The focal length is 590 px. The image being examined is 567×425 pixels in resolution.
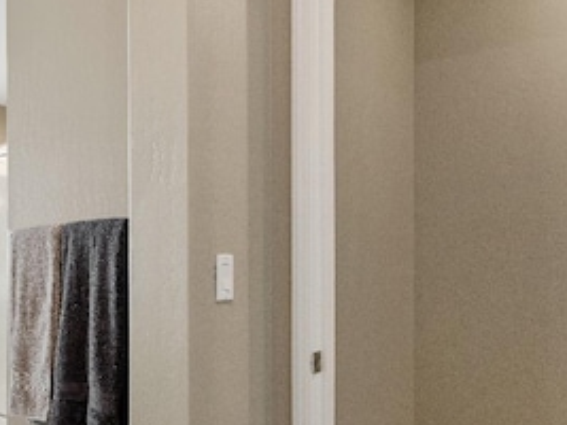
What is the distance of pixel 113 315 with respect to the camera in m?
1.58

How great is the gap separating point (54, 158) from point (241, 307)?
87 centimetres

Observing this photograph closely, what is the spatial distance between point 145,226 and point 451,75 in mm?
1637

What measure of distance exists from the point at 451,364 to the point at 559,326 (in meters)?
0.42

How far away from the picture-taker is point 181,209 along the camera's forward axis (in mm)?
1261

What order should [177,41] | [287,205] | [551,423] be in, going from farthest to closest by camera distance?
[551,423] > [287,205] > [177,41]

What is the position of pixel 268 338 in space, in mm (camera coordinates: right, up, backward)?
(-44, -331, -1508)

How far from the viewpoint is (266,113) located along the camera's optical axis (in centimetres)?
155

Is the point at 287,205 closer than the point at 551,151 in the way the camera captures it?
Yes

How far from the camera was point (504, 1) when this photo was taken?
2.44 metres

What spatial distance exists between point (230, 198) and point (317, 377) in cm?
51

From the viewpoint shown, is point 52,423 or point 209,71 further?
point 52,423

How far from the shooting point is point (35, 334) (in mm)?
1800

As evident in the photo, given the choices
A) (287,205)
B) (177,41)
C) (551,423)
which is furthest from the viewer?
(551,423)

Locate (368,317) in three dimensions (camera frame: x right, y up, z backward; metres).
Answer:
(0.29, -0.38, -2.08)

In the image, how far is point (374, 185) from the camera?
2.19 m

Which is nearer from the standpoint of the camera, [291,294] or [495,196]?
[291,294]

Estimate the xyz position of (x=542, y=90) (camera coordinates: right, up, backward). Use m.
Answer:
(0.92, 0.43, -2.34)

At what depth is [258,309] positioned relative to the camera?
1.47 meters

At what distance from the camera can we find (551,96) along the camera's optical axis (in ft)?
7.62

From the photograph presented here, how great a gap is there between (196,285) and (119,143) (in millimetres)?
623

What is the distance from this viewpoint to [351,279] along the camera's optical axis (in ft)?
6.47

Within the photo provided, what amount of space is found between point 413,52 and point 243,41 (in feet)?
4.28
